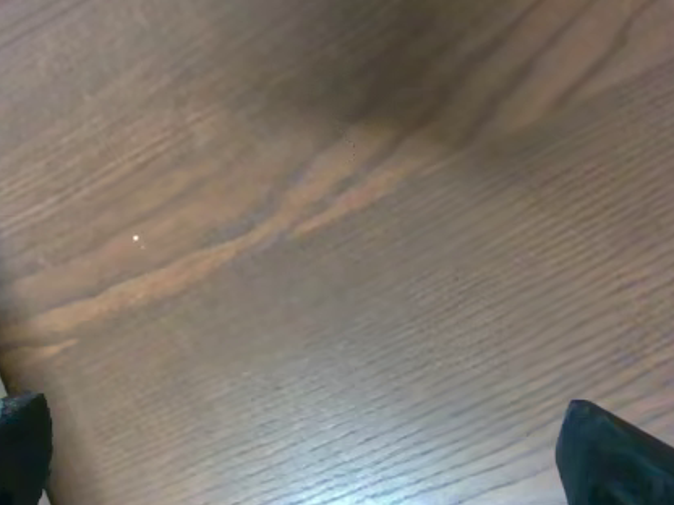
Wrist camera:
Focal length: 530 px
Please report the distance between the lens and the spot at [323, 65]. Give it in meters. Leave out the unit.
0.280
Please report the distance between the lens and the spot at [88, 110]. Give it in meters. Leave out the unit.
0.303
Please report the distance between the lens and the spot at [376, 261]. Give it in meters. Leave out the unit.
0.269
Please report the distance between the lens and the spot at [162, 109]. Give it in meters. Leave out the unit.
0.294
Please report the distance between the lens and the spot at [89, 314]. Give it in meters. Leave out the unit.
0.294
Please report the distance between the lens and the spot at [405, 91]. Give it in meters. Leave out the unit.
0.271
